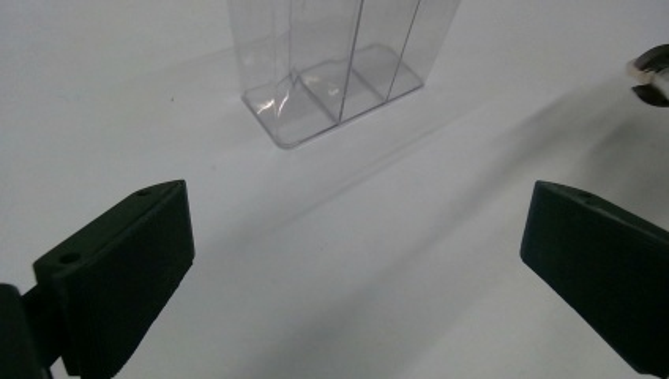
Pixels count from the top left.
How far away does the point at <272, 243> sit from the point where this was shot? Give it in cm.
17.9 centimetres
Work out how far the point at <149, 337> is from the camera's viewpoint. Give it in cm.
15.0 centimetres
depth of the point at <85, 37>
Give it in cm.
24.7 centimetres
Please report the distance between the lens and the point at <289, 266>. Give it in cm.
17.4 centimetres
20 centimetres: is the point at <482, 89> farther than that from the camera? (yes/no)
Yes
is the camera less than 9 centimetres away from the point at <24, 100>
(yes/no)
No
